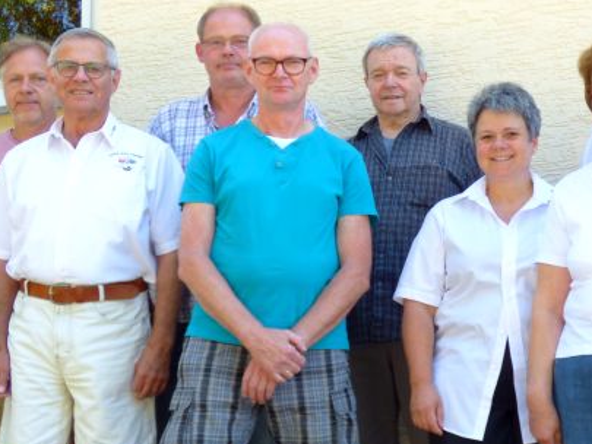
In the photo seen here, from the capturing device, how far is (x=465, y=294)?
11.1 feet

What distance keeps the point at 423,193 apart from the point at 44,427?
5.24 feet

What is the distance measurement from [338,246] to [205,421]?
0.70 m

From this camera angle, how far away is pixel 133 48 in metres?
4.97

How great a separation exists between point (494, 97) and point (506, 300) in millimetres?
662

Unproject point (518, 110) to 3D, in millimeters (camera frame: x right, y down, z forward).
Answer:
(712, -359, 3334)

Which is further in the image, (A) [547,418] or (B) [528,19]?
(B) [528,19]

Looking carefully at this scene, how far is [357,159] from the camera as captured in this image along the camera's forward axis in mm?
3510

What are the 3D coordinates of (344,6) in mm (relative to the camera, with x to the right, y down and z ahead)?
(211, -928, 4570)

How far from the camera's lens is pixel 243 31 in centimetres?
418

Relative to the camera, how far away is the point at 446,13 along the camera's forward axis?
171 inches

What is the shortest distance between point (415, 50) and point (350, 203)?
0.92 meters

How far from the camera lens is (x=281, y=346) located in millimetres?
3190

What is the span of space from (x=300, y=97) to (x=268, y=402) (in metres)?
1.00

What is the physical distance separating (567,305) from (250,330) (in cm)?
96

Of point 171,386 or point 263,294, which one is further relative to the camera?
point 171,386

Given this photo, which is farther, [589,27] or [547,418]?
[589,27]

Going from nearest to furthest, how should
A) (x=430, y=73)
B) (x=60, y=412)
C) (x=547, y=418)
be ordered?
(x=547, y=418) → (x=60, y=412) → (x=430, y=73)

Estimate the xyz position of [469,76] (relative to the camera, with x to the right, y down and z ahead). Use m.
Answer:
(0.72, -0.60, 4.30)

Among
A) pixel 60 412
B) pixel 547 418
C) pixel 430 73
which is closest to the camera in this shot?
pixel 547 418

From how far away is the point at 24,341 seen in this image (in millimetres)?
3690

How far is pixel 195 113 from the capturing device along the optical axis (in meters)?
4.28

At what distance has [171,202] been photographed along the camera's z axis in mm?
3804
